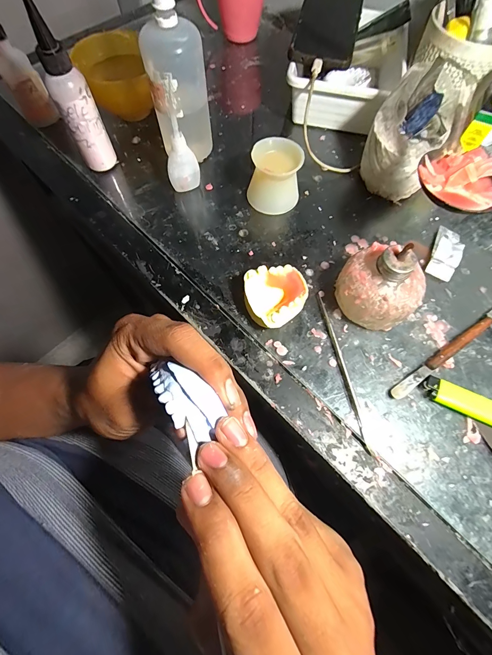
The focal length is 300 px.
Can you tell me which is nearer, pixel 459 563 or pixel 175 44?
pixel 459 563

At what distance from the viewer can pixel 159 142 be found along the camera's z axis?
0.393 meters

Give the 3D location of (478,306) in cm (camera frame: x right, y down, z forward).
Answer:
(24.4, -2.2, 31.7)

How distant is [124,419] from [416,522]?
24.3cm

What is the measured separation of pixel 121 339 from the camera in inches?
7.27

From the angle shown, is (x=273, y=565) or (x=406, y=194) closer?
(x=273, y=565)

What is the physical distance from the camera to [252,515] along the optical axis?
12.1 cm

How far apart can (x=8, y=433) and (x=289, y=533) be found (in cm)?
26.9

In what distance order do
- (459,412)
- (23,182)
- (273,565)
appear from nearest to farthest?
(273,565) → (459,412) → (23,182)

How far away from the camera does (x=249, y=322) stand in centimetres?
30.9

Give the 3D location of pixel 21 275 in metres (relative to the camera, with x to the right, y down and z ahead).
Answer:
(-0.546, -0.127, 0.735)

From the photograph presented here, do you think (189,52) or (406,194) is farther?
(406,194)

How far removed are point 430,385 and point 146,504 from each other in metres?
0.264

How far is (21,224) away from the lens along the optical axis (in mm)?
672

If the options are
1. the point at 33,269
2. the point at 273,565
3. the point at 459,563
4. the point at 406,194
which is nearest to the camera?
the point at 273,565

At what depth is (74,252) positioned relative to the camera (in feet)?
2.525

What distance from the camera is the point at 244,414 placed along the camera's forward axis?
17.3 cm

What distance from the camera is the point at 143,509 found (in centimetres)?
23.6

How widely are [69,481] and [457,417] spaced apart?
335 mm

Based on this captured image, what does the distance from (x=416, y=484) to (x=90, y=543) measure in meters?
0.257

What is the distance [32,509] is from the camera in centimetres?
20.6

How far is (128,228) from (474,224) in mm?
404

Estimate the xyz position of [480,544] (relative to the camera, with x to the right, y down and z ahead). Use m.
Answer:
(0.185, 0.172, 0.239)
